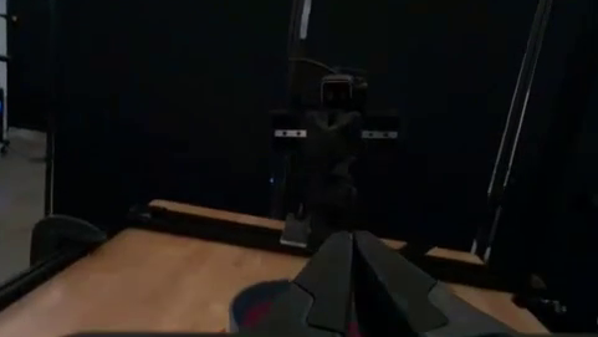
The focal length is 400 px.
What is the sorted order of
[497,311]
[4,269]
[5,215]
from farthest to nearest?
[5,215]
[4,269]
[497,311]

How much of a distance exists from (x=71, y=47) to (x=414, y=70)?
1150 mm

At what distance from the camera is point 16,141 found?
471.9 cm

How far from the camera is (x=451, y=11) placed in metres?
1.383

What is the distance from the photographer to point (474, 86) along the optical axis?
1.426 metres

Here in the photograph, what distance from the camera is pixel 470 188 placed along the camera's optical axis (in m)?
1.494

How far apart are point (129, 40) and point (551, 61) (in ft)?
4.694

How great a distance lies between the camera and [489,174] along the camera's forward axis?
1.488 metres

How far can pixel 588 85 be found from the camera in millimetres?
650

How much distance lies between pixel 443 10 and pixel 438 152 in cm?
49.1

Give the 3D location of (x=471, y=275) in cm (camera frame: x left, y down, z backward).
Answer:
(-33.5, 20.7, -76.0)

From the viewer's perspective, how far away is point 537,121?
55.61 inches

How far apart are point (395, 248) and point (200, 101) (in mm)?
819

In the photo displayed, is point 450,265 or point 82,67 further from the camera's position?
point 82,67

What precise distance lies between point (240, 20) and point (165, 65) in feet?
0.930

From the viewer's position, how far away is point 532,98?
4.614 feet

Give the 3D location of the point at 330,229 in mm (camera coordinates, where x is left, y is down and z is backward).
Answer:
(-57, 112, -736)

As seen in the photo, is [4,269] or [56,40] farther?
[4,269]

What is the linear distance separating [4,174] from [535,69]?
4.040m

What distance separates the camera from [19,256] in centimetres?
225.8

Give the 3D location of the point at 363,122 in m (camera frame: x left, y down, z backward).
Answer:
(-0.092, -0.065, -0.572)

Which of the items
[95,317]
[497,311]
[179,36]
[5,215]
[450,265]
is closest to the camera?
[95,317]

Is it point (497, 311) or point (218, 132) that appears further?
point (218, 132)
